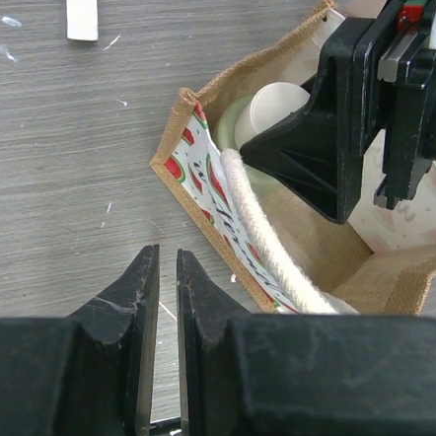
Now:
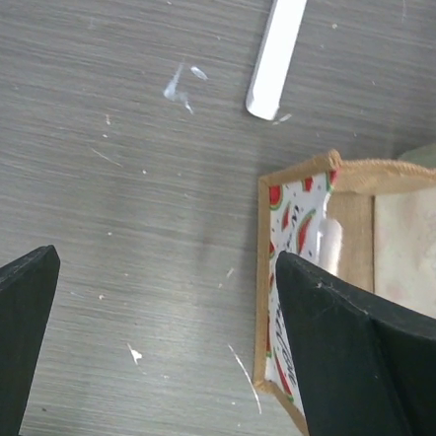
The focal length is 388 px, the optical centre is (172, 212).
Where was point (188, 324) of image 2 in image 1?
[82, 275]
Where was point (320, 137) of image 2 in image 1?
[156, 48]
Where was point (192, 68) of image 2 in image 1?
[3, 19]
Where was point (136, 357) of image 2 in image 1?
hidden
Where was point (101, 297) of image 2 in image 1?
out of view
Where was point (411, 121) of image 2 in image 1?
[239, 10]
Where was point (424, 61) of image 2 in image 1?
out of view
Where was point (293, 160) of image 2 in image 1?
[137, 77]
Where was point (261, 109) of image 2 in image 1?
[81, 32]
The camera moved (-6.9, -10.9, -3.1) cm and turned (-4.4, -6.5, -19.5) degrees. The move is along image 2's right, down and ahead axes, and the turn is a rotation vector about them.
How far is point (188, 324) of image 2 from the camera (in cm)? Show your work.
Match in image 1: (82, 275)
Lens distortion: small
Without the rotation = (82, 275) rotated by (4.4, 6.5, 19.5) degrees = (117, 219)
Disparity in y = 219 − 324 = -105 px
Pixels from centre = 219 − 212 = 7 px
Depth = (focal length × move down − pixels from centre × move ahead) / disparity = (388 × (-10.9) − 7 × (-3.1)) / (-105) = (-4229.2 − (-21.7)) / (-105) = -4207.5 / (-105) = 40.1 cm
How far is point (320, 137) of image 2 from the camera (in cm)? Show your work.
Match in image 1: (156, 48)
Lens distortion: small
Without the rotation = (156, 48) rotated by (4.4, 6.5, 19.5) degrees = (263, 22)
Disparity in y = 22 − 137 = -115 px
Pixels from centre = 22 − 212 = -190 px
Depth = (focal length × move down − pixels from centre × move ahead) / disparity = (388 × (-10.9) − (-190) × (-3.1)) / (-115) = (-4229.2 − 589) / (-115) = -4818.2 / (-115) = 41.9 cm
